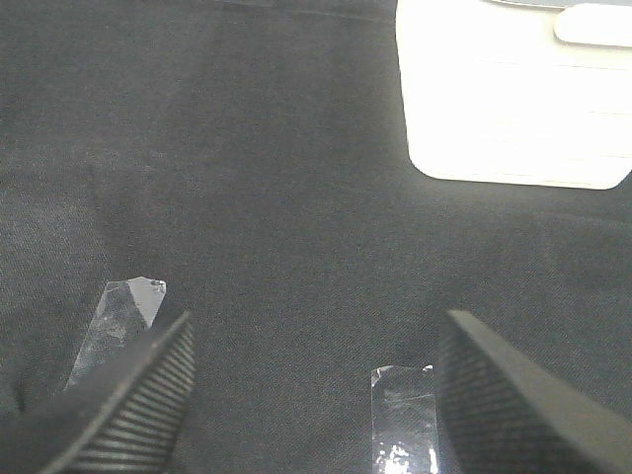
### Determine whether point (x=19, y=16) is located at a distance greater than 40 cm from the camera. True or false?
True.

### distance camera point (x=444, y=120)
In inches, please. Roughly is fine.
17 in.

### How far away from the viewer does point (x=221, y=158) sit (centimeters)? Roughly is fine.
49 cm.

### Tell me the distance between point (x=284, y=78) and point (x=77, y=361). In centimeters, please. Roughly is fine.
37 cm.

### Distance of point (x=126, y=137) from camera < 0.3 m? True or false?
False.

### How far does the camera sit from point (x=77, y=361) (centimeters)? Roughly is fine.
36 cm.

